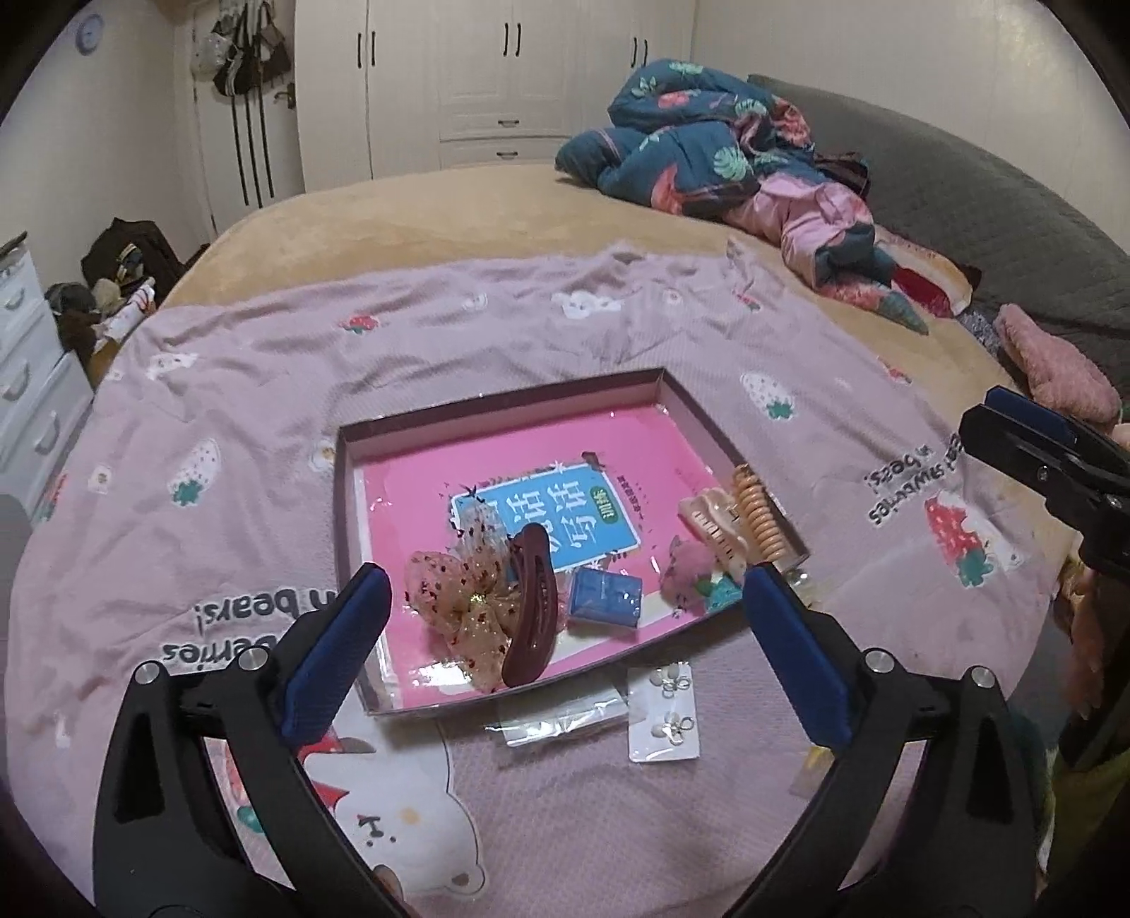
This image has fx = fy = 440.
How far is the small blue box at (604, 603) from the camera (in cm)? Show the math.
True size ≈ 3.1 cm
Edge pixels: (601, 623), (610, 573)
Apparent size = sqrt((610 - 601)^2 + (623 - 573)^2) = 51 px
Depth = focal length * true size / apparent size = 440 * 3.1 / 51 = 26.7 cm
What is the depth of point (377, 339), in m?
0.441
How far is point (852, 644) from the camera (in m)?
0.069
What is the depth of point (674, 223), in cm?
94.4
